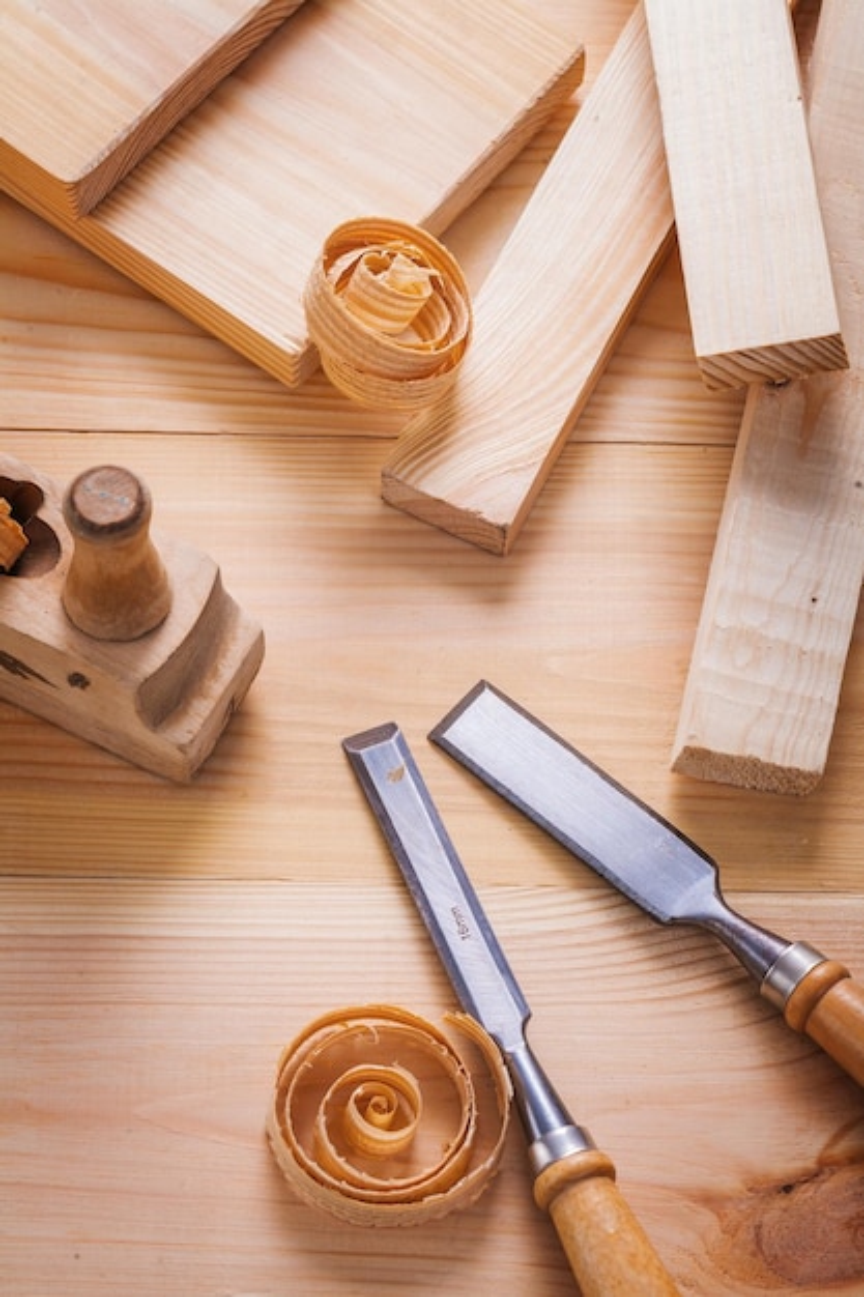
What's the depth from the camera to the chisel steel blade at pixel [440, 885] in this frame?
The chisel steel blade at pixel [440, 885] sits about 30.2 inches away.
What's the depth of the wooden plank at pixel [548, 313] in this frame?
The wooden plank at pixel [548, 313] sits about 32.9 inches away.
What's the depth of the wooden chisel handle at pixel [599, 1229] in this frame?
The wooden chisel handle at pixel [599, 1229] sits about 27.9 inches away.
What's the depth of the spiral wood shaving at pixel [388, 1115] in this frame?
The spiral wood shaving at pixel [388, 1115] sits about 29.0 inches away.
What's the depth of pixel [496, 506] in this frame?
Pixel [496, 506] sits about 31.7 inches away.
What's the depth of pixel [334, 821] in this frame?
Pixel [334, 821] sits about 30.8 inches away.
